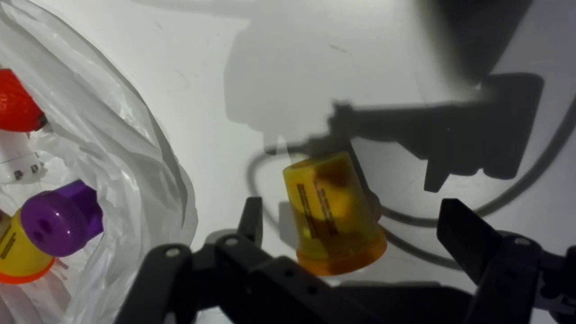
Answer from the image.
Measured in 3D, the distance from the plastic bag at pixel column 134, row 193 to the purple cup at pixel column 58, row 220 is 5.9 cm.
The distance between the lens and the yellow cup at pixel column 330, row 213 is 16.7 cm.
Between the purple cup at pixel column 58, row 220 and point column 443, row 30, the one that lies farther from the camera is the purple cup at pixel column 58, row 220.
Between the plastic bag at pixel column 134, row 193 and point column 302, row 194, the greater distance from the camera belongs to the plastic bag at pixel column 134, row 193.
In camera coordinates, point column 417, row 212 has a depth of 19.4 cm.
Compared with point column 321, row 186, point column 129, row 261 is farther from the lens by 5.5 cm.
The Euclidean distance from the yellow cup at pixel column 330, row 213 to point column 167, row 57 measures 14.3 cm.
Straight-line distance, point column 417, row 212 to point column 398, row 224: 1.4 cm.
